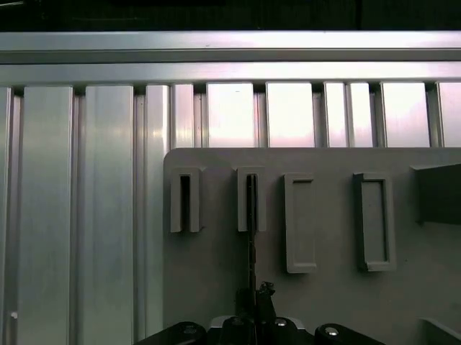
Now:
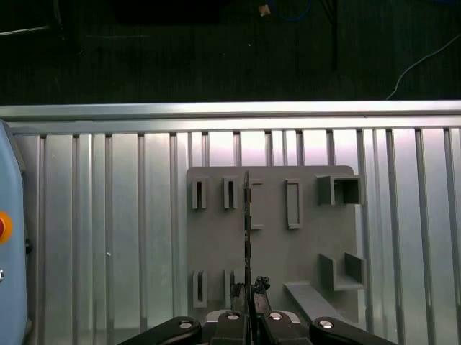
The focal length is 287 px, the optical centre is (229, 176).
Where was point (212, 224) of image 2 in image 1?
[213, 260]
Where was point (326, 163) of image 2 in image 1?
[427, 143]
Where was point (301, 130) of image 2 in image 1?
[379, 82]
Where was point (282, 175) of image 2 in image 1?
[348, 164]
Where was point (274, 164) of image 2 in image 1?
[330, 144]
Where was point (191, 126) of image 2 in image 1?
[174, 74]
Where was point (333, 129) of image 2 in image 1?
[437, 81]
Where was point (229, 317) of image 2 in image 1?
on the gripper
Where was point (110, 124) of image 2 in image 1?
[21, 70]
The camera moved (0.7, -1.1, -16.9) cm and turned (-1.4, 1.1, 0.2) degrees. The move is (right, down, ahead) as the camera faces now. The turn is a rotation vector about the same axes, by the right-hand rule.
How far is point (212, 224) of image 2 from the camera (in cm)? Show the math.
In image 1: (213, 260)
Lens distortion: small
Corrected for the turn = (213, 260) rotated by (1.4, -1.1, -0.2) degrees = (208, 253)
Disparity in y = 253 − 224 = 29 px
Pixels from centre = 253 − 176 = 77 px
Depth = (focal length × move down − pixels from centre × move ahead) ÷ disparity = (287 × (-1.1) − 77 × (-16.9)) ÷ 29 = (-315.7 − (-1301.3)) ÷ 29 = 985.6 ÷ 29 = 34.0 cm
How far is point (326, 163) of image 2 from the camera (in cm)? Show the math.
In image 1: (427, 143)
Lens distortion: small
Corrected for the turn = (427, 143) rotated by (1.4, -1.1, -0.2) degrees = (419, 136)
Disparity in x = 419 − 326 = 93 px
Pixels from centre = 419 − 229 = 190 px
Depth = (focal length × move right − pixels from centre × move ahead) ÷ disparity = (287 × 0.7 − 190 × (-16.9)) ÷ 93 = (200.9 − (-3211)) ÷ 93 = 3411.9 ÷ 93 = 36.7 cm
